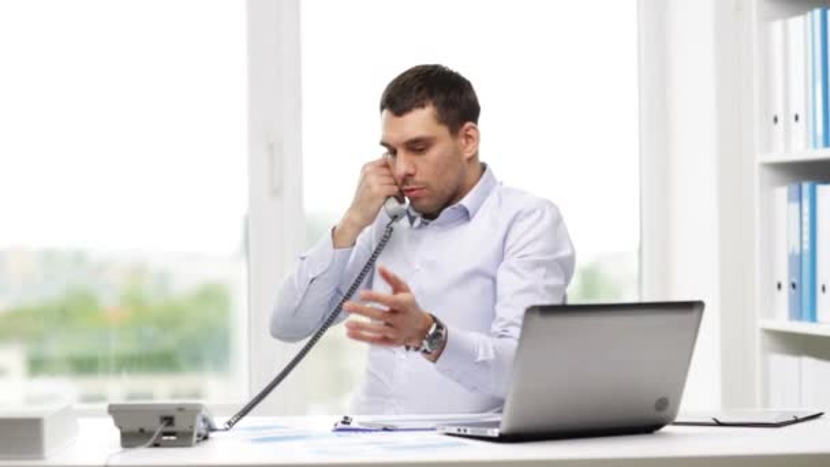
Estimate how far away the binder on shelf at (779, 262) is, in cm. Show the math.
Endpoints: (779, 187), (779, 319)
True size ~ 32.0 cm
Size in the image = 319 - 187 = 132 px
Focal length ~ 2200 px
Distance = focal length * true size / size in the image = 2200 * 32.0 / 132 = 533.3 cm
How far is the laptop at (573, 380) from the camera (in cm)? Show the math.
Endpoints: (444, 428), (671, 422)
True size ~ 33.6 cm
Size in the image = sqrt((671 - 444)**2 + (428 - 422)**2) = 227 px
Distance = focal length * true size / size in the image = 2200 * 33.6 / 227 = 325.6 cm
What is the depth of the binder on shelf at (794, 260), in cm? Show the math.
Endpoints: (793, 184), (794, 320)
True size ~ 32.3 cm
Size in the image = sqrt((794 - 793)**2 + (320 - 184)**2) = 136 px
Distance = focal length * true size / size in the image = 2200 * 32.3 / 136 = 522.5 cm
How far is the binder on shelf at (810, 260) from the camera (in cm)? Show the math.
Endpoints: (809, 183), (808, 321)
True size ~ 32.2 cm
Size in the image = sqrt((809 - 808)**2 + (321 - 183)**2) = 138 px
Distance = focal length * true size / size in the image = 2200 * 32.2 / 138 = 513.3 cm
